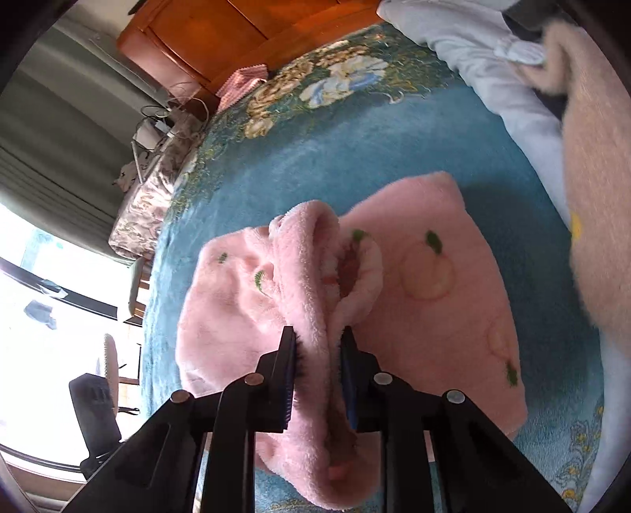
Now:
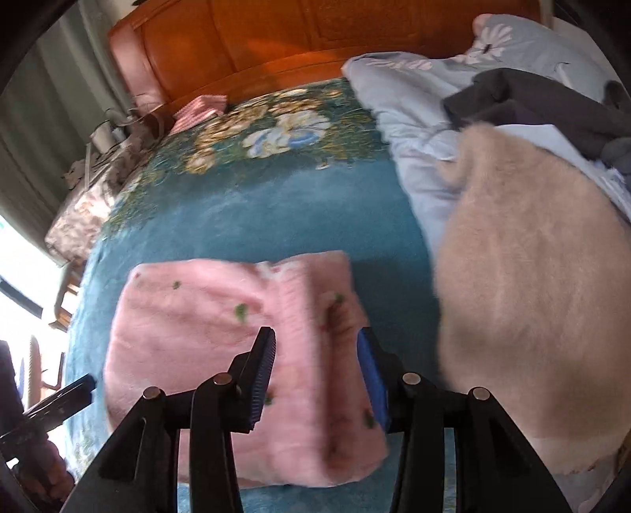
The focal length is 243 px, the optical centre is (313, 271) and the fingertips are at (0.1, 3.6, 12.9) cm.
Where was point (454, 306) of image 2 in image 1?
[595, 214]
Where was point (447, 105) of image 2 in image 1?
[509, 16]
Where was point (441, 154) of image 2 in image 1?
[528, 58]
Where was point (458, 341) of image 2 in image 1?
[604, 257]
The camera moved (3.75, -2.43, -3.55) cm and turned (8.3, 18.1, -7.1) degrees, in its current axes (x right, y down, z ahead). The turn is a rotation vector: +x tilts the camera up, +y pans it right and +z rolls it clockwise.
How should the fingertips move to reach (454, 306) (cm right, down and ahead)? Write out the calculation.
In image 1: (595, 214)
Lens distortion: too large to triangulate
Depth ≈ 13.9 cm
Right of the camera ≈ 9.2 cm
Down from the camera ≈ 2.3 cm
Offset = (right, down, depth) - fingertips = (9.2, 2.3, 13.9) - (0.1, 3.6, 12.9) = (9.1, -1.3, 1.0) cm
Would closing now pinch that exact spot? no
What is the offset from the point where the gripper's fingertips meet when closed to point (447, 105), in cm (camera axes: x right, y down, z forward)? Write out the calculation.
In image 1: (509, 16)
Lens distortion: too large to triangulate
Depth ≈ 17.9 cm
Right of the camera ≈ 14.0 cm
Down from the camera ≈ -17.1 cm
Offset = (right, down, depth) - fingertips = (14.0, -17.1, 17.9) - (0.1, 3.6, 12.9) = (13.9, -20.7, 5.0) cm
Would closing now pinch that exact spot? no
